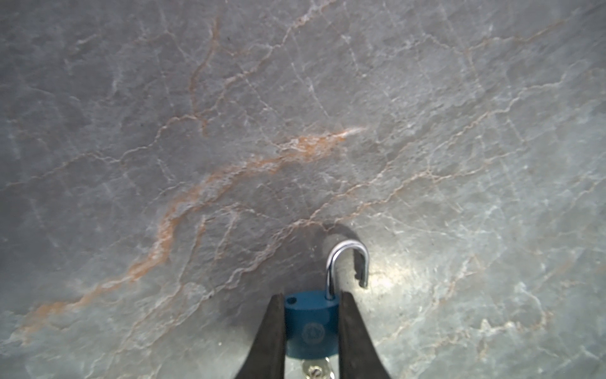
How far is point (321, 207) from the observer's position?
99mm

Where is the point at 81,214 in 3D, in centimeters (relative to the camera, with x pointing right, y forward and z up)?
(-9.9, 9.3, -1.2)

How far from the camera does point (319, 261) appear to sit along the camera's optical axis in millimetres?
101

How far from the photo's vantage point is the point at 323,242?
100mm

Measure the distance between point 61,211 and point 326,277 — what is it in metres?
0.120

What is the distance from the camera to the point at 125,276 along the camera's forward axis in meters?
0.097

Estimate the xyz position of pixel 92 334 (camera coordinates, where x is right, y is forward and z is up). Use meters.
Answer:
(-0.099, 0.098, -0.064)

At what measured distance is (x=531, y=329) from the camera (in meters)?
0.111

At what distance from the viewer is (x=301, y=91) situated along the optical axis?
9.4 centimetres

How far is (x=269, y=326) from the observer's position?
73mm

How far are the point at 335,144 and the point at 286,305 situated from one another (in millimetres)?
69

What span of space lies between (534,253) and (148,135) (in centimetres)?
19.1

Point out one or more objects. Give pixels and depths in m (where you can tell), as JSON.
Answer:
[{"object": "blurred silvery metal key", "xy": [316, 370]}, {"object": "table", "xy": [196, 131], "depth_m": 0.093}, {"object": "shackle", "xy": [347, 259], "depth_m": 0.102}, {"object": "blue metal padlock", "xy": [311, 327], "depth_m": 0.085}]

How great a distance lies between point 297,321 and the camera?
0.086m

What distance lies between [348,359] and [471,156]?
0.320ft
